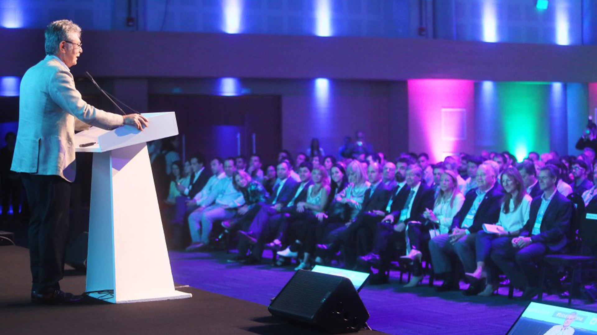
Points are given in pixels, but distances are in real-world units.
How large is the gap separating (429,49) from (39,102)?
11.9 meters

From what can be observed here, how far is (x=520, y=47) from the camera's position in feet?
51.8

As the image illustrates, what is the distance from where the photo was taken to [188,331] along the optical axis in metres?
3.40

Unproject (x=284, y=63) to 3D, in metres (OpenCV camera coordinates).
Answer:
(-0.26, -1.93, 14.41)

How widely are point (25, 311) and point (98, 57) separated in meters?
10.1

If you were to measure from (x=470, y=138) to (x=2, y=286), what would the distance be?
12478mm

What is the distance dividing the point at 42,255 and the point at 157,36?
1015 centimetres

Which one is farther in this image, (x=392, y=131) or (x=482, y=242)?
(x=392, y=131)

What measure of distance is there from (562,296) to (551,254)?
35 centimetres

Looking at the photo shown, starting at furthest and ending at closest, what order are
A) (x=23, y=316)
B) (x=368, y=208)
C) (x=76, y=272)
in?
(x=368, y=208) > (x=76, y=272) > (x=23, y=316)

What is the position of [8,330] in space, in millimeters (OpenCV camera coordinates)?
(-1275, 719, 3430)

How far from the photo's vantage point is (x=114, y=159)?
416 centimetres

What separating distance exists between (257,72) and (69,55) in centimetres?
1022

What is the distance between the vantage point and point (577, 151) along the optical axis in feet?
55.1

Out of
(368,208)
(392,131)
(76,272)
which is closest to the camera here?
(76,272)

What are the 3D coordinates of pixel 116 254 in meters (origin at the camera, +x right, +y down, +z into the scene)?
(-0.96, 0.46, 4.10)

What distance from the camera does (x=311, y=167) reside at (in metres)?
9.30

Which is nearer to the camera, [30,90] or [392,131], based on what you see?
[30,90]

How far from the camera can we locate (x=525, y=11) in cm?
1672

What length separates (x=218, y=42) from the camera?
14.0m

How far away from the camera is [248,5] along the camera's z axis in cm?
1485

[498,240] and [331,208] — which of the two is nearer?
[498,240]

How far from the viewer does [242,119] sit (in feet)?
50.1
